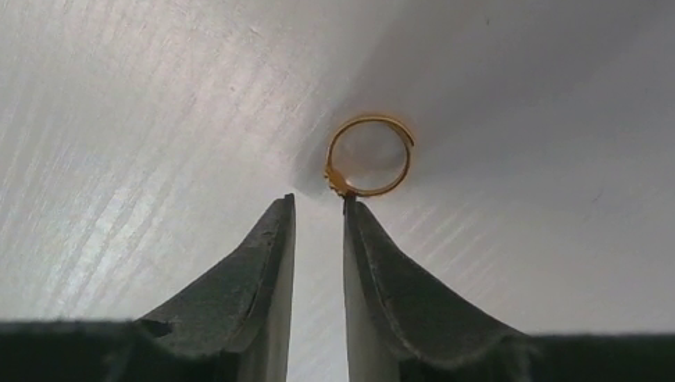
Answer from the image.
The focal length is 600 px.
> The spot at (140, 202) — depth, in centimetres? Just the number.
16.8
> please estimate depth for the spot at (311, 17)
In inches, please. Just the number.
5.2
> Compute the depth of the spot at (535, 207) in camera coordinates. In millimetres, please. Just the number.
152
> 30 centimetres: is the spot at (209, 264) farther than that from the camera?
no
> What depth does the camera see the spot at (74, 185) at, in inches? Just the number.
6.6
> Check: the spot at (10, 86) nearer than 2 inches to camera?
no
